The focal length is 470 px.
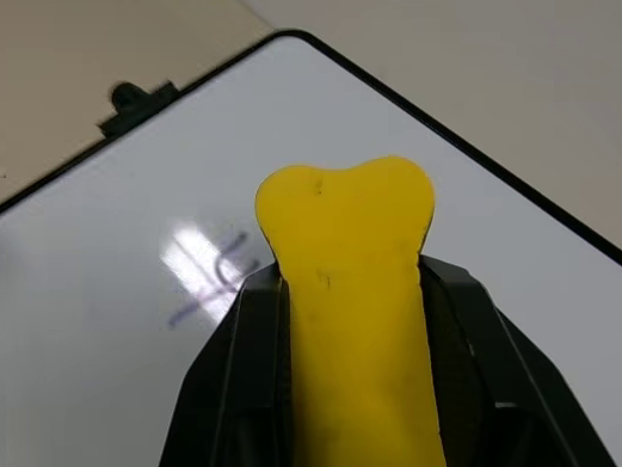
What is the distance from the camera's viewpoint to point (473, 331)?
7.2 centimetres

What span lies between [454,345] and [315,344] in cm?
2.4

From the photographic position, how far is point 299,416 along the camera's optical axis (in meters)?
0.081

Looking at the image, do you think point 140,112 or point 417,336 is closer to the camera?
point 417,336

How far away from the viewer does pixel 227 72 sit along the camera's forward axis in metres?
0.179

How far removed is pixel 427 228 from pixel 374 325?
2.4 cm

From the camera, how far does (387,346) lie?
0.085m

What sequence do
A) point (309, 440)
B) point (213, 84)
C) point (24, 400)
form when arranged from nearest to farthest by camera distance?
point (309, 440) < point (24, 400) < point (213, 84)

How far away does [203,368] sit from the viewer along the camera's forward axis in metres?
0.069

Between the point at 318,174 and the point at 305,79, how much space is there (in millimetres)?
86

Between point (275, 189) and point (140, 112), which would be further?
point (140, 112)

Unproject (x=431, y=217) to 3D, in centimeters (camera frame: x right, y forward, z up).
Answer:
(2.5, 9.7, 0.3)

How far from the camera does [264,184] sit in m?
0.101

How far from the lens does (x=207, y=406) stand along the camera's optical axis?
63mm

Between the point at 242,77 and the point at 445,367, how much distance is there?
0.136 meters

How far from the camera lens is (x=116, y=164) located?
15.9 centimetres

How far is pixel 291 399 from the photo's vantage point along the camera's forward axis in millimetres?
82

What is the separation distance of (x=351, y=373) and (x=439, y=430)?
0.68 inches

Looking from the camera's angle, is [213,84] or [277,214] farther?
[213,84]

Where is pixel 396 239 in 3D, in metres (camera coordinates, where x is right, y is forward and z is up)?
(0.017, 0.094, -0.001)

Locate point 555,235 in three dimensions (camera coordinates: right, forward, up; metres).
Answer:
(0.076, 0.147, -0.001)

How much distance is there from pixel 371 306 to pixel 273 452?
0.110 feet

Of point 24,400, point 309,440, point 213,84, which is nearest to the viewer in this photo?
point 309,440
